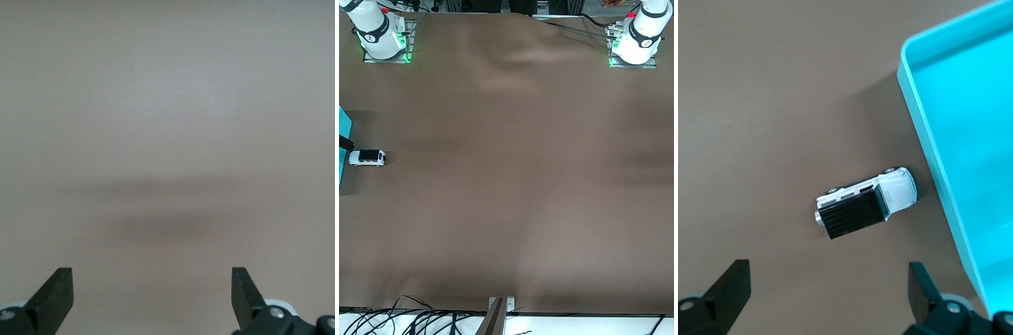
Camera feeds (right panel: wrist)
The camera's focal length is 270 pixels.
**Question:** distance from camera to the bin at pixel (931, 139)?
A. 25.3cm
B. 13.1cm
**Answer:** A.

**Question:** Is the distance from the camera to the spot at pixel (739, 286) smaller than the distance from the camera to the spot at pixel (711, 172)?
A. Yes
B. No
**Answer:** A.

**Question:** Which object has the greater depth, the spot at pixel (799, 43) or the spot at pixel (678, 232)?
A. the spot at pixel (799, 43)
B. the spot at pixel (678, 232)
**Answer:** B.

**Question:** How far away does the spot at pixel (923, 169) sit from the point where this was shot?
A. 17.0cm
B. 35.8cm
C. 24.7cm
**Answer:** B.

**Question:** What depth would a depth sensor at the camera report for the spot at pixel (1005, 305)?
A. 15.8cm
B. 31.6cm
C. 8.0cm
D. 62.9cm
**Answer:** B.

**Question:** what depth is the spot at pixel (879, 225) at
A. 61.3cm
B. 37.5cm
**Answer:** B.

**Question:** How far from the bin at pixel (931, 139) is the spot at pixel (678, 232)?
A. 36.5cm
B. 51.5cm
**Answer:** A.

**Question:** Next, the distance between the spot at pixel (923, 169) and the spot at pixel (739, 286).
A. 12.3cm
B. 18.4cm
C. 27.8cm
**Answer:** C.

